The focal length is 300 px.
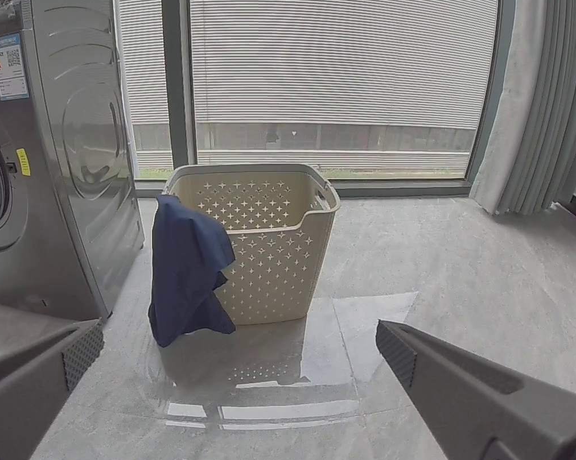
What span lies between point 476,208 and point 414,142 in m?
0.460

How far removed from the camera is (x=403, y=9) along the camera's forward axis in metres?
1.010

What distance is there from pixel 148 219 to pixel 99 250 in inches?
19.53

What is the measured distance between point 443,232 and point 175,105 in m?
1.194

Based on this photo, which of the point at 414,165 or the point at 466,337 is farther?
the point at 414,165

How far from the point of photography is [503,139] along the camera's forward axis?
1153mm

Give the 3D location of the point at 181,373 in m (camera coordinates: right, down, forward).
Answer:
(-0.231, 0.344, 0.636)

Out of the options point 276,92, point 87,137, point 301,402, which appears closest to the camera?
point 87,137

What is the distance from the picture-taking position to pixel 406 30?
106.8 centimetres

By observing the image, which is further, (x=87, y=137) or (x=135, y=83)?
(x=135, y=83)

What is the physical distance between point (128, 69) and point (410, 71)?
122.7 cm

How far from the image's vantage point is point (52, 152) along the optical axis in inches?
16.23

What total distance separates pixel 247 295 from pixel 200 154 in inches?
31.67

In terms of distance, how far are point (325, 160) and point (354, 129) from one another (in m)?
0.192

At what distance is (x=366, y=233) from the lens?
3.833 feet

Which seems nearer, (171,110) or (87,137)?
(87,137)

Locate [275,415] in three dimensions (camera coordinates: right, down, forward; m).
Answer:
(-0.013, 0.396, 0.592)

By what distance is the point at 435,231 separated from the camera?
121.9 centimetres

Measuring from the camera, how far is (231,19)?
943mm

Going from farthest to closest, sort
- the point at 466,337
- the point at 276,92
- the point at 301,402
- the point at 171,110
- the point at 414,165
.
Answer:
the point at 414,165
the point at 276,92
the point at 171,110
the point at 466,337
the point at 301,402

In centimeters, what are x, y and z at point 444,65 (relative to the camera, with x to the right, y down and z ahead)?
(76.1, -72.0, 118.1)

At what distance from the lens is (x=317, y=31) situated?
102.5cm

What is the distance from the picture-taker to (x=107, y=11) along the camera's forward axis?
51.6 centimetres
